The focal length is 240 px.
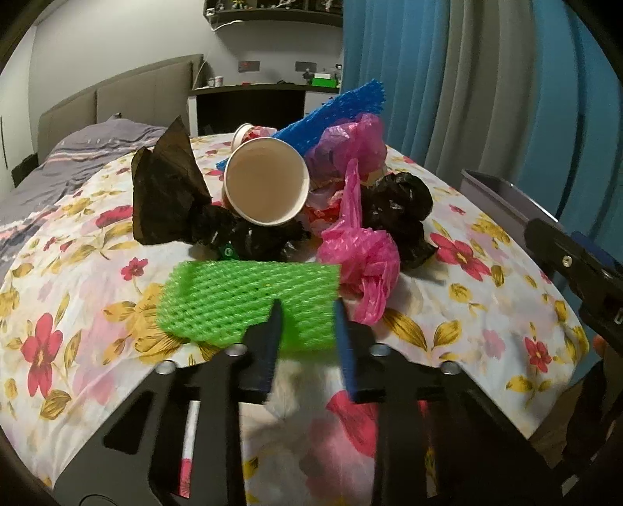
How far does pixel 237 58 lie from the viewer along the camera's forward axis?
52.97 inches

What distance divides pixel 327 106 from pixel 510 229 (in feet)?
1.10

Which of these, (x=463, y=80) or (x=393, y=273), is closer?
(x=393, y=273)

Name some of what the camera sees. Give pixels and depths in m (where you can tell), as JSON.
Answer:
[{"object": "pink bag", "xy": [362, 248], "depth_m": 0.149}, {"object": "paper cup", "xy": [269, 191], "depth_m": 0.190}, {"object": "blue foam net", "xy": [334, 113]}, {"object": "green foam net", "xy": [249, 300]}, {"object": "brown wrapper", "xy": [164, 198], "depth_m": 0.130}]

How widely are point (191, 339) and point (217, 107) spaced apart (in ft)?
5.52

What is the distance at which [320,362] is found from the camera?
13.0 centimetres

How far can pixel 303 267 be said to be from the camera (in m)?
0.14

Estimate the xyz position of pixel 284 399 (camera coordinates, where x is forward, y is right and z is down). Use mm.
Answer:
(110, -13, 82)

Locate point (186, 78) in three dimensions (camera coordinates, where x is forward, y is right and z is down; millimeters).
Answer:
(1167, -849, -1179)

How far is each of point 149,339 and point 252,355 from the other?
0.327ft

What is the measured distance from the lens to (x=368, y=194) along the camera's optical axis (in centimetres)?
18.0

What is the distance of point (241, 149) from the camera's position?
16.3 cm

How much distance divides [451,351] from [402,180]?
0.422 feet

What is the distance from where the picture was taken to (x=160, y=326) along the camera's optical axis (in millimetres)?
126

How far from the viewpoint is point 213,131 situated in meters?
1.46

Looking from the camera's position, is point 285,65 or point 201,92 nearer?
point 201,92

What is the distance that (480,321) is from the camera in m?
0.15

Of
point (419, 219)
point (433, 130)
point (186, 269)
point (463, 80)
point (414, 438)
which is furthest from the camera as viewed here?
point (433, 130)
